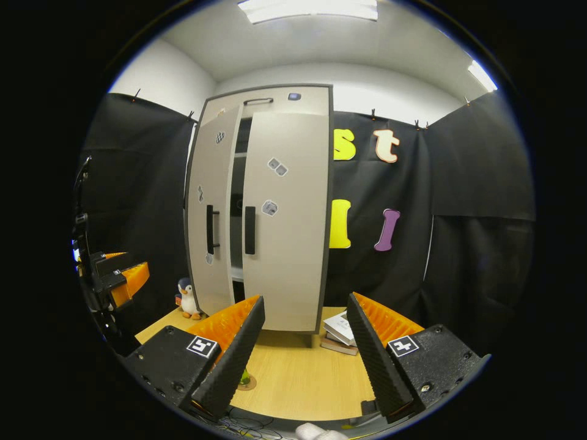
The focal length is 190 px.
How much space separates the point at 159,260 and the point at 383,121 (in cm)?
173.1

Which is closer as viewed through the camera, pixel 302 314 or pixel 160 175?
pixel 302 314

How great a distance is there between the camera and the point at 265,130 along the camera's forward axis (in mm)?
494

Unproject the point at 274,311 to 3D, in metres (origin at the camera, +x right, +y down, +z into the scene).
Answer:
(-0.066, 0.333, 0.530)

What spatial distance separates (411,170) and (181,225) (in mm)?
1453

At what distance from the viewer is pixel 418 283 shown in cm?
101.2

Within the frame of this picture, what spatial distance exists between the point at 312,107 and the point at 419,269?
1.258m

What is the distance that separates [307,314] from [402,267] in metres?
0.856

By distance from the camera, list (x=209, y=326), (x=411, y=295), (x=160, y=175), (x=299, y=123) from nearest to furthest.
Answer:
1. (x=209, y=326)
2. (x=299, y=123)
3. (x=160, y=175)
4. (x=411, y=295)

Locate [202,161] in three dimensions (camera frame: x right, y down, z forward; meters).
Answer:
(-0.317, -0.236, 0.550)

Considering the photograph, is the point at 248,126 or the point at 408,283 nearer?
the point at 248,126

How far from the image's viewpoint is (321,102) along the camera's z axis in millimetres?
485

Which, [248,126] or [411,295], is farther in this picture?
[411,295]

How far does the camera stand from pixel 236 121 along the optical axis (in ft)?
1.539

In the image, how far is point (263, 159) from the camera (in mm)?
499

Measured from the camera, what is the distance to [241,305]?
125 millimetres

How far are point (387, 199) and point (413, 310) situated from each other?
3.202ft

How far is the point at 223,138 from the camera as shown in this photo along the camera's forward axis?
1.619 feet

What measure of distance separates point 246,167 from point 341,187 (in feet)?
2.256

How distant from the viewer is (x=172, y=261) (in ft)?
2.722

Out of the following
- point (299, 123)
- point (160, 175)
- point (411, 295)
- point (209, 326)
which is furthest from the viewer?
point (411, 295)

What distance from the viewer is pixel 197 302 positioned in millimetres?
604

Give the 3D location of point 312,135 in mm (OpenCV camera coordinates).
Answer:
(53, -286, 493)
